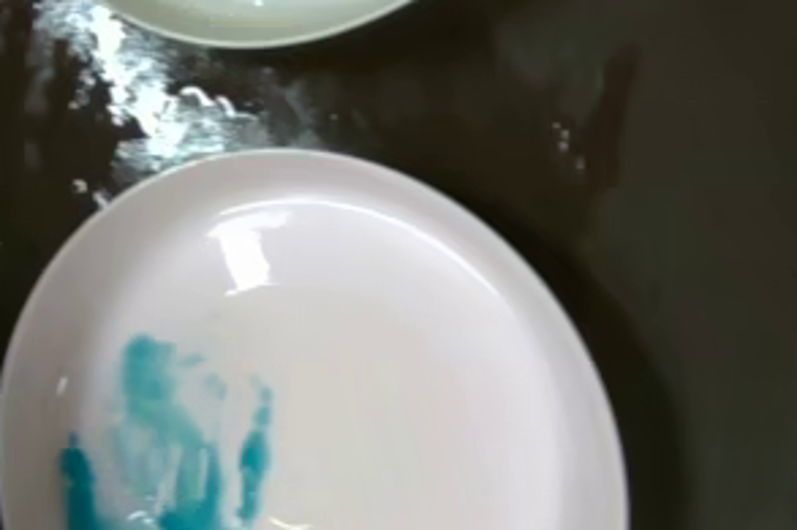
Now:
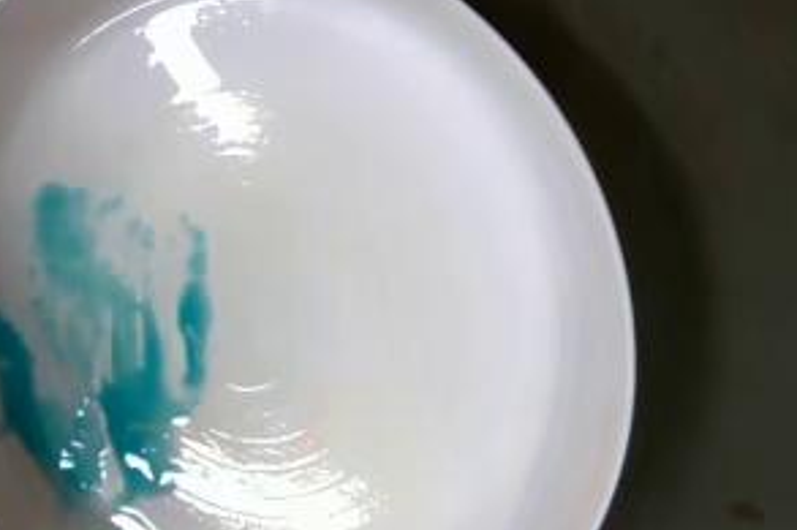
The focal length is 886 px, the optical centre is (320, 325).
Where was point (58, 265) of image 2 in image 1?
[139, 404]
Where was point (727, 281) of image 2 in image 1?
[700, 477]
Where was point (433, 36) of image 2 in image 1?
[481, 262]
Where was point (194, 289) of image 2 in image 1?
[256, 437]
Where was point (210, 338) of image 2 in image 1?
[266, 480]
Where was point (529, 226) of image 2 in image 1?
[544, 417]
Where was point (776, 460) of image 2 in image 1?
out of view
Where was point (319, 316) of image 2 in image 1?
[362, 471]
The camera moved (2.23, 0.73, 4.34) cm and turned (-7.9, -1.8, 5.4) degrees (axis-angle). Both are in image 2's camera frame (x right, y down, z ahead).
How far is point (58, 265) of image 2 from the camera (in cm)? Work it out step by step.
Same point in image 1: (139, 404)
Lens distortion: small
Corrected for the turn = (139, 404) rotated by (7.9, 1.8, -5.4) degrees = (171, 297)
Disparity in x = 171 - 58 = 113 px
Pixels from centre = 171 - 320 = -149 px
Depth = (focal length * move right - pixels from centre * move ahead) / disparity = (886 * 2.23 - (-149) * 4.34) / 113 = (1975.78 - (-646.66)) / 113 = 2622.44 / 113 = 23.2 cm
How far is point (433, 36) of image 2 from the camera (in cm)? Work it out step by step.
Same point in image 1: (481, 262)
Lens distortion: small
Corrected for the turn = (481, 262) rotated by (7.9, 1.8, -5.4) degrees = (501, 120)
Disparity in y = 120 - 36 = 84 px
Pixels from centre = 120 - 325 = -205 px
Depth = (focal length * move down - pixels from centre * move ahead) / disparity = (886 * 0.73 - (-205) * 4.34) / 84 = (646.78 - (-889.7)) / 84 = 1536.48 / 84 = 18.3 cm
